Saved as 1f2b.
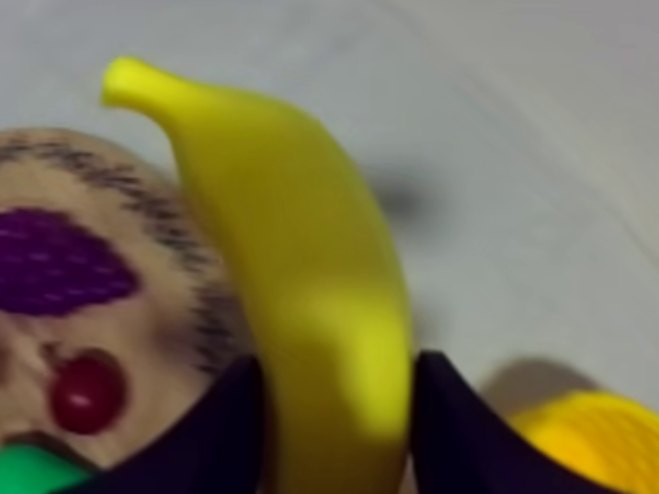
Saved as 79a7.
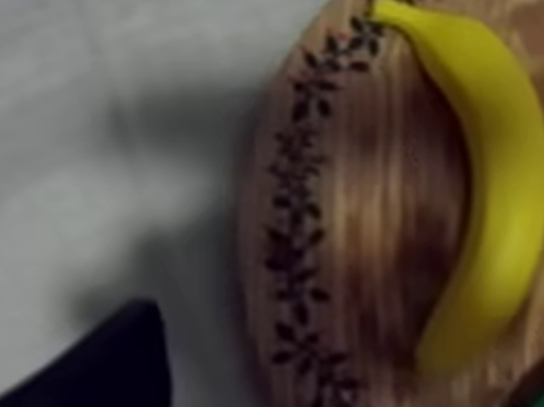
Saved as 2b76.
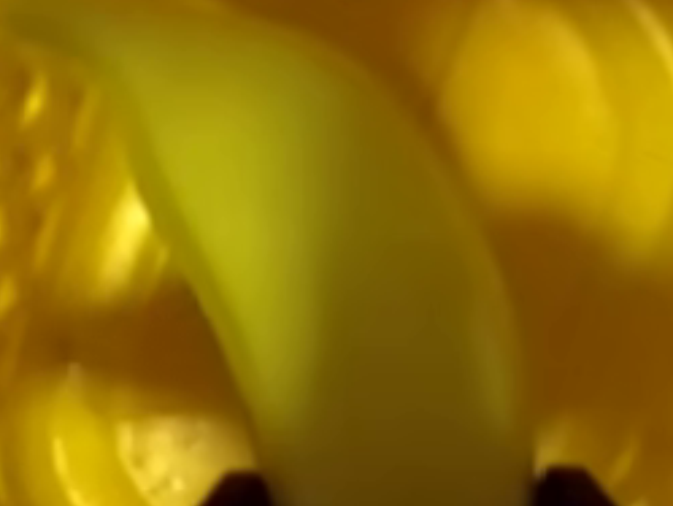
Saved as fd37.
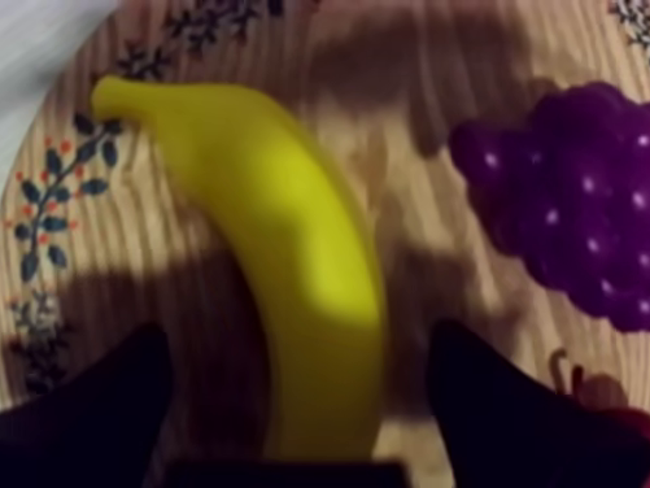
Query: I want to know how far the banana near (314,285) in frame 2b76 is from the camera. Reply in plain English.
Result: Roughly 5.0 inches from the viewpoint.
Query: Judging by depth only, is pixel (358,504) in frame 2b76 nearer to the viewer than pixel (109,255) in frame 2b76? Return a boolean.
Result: True
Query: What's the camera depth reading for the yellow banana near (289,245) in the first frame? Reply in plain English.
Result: 4.9 inches, roughly.
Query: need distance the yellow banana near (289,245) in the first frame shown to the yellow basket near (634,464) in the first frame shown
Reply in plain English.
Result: Somewhere around 13.3 inches.
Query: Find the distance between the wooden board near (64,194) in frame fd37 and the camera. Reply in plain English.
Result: Depth: 5.0 inches.
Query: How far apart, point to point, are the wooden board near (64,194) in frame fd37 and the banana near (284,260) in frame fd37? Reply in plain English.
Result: Around 2.7 inches.
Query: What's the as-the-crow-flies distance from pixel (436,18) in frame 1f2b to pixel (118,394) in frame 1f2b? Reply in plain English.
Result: Straight line: 13.5 inches.
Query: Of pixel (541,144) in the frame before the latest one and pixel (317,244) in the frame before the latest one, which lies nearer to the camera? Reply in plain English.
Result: Pixel (317,244) in the frame before the latest one is the nearer one.
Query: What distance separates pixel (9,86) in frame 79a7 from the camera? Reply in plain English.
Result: That's 12.6 inches.
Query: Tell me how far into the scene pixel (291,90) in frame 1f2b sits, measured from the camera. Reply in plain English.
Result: 16.0 inches from the camera.
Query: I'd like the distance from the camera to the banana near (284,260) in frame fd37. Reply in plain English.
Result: That's 4.4 inches.
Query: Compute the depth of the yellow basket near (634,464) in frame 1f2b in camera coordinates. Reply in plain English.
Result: Roughly 13.7 inches from the viewpoint.
